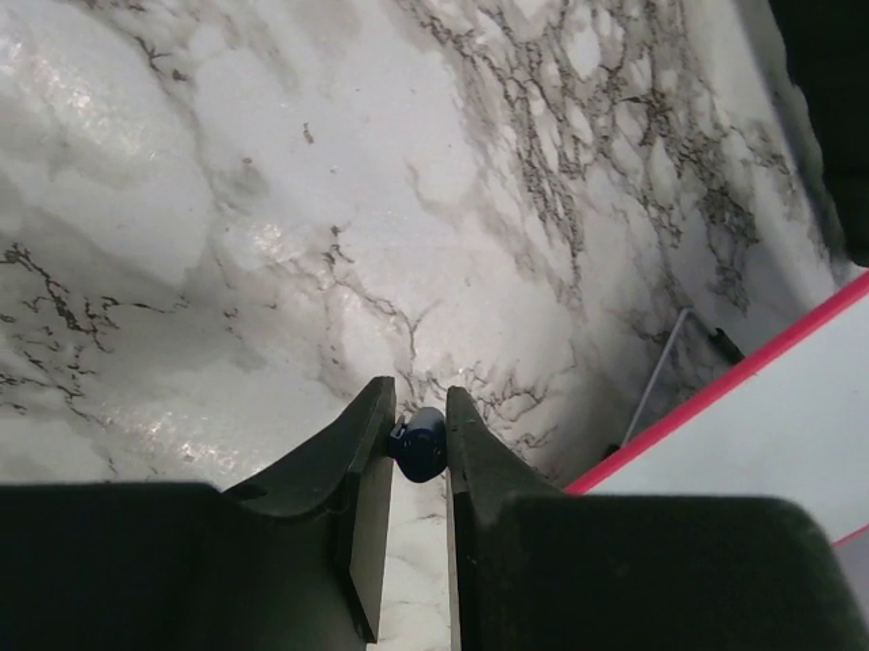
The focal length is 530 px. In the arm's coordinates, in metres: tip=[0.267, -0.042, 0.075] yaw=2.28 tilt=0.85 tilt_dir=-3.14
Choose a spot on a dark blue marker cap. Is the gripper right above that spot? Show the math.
Dark blue marker cap: pixel (420, 445)
Going straight down, the gripper lands at: (319, 346)
Offset right in the picture ~ -0.015 m, after correcting for the viewing angle (in raw pixels, the point is right of the landing spot)
Offset up in the picture ~ 0.001 m
Picture right, in the arm's axes = (cos(yaw), sin(yaw)) = (cos(2.28), sin(2.28)) = (-0.651, 0.759)
Picture up, in the arm's axes = (-sin(yaw), cos(yaw)) = (-0.759, -0.651)
Move = offset right * picture right + offset up * picture up = -0.015 * (-0.651, 0.759) + 0.001 * (-0.759, -0.651) = (0.009, -0.012) m
Target = tip + move = (0.267, -0.042) + (0.009, -0.012) = (0.276, -0.054) m
Distance to move = sqrt(0.009**2 + (-0.012)**2) = 0.015 m
Lined up (within 0.02 m)? 0.015 < 0.02, so yes
